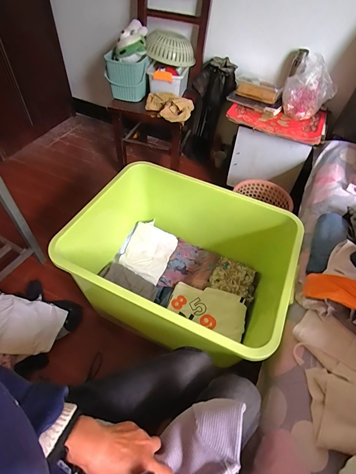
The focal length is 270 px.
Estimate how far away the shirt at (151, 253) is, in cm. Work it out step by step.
Edge pixels: (153, 220), (125, 267)
True size ~ 22.9 cm
Apparent size = sqrt((153 - 125)**2 + (267 - 220)**2) = 55 px
Depth = focal length * true size / apparent size = 270 * 22.9 / 55 = 112.4 cm
